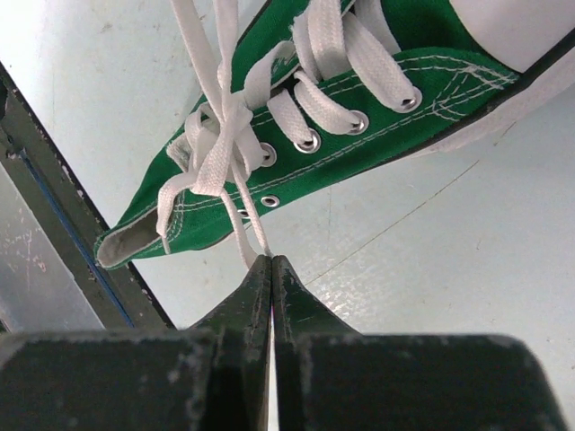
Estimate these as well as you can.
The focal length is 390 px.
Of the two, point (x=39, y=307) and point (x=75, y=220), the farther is point (x=39, y=307).
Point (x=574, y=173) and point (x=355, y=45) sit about 9.2 cm from each other.
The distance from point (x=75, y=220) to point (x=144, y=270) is 10.6 cm.
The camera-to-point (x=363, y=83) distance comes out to 11.7 cm.
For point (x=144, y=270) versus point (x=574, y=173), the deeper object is point (x=144, y=270).
